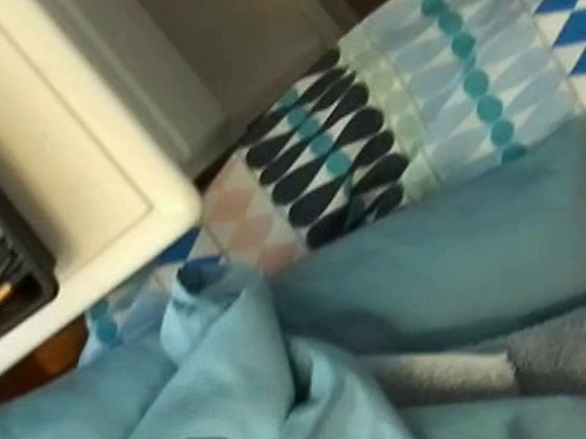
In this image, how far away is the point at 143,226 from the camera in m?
0.63

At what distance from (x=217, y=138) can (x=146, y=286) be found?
0.412 ft

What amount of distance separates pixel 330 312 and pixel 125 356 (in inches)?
4.97

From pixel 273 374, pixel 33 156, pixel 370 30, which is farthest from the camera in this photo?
pixel 370 30

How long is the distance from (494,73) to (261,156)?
15.7 centimetres

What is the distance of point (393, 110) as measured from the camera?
0.70m

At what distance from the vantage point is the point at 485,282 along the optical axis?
2.002 ft

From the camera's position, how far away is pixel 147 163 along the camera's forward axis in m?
0.62

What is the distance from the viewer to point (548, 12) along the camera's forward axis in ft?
2.21

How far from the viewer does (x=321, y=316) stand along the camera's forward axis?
0.61 metres

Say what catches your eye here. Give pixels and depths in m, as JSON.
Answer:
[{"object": "nightstand", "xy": [79, 147], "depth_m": 0.625}]

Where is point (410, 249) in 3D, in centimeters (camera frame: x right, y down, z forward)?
(6.7, 1.8, 61.9)

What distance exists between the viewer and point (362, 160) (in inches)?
27.37

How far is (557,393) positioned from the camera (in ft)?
1.88

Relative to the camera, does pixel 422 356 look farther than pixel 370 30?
No

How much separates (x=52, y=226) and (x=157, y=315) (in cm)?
8.7

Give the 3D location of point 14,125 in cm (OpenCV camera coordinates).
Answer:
(-15.8, -5.2, 63.0)

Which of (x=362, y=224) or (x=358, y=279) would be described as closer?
(x=358, y=279)
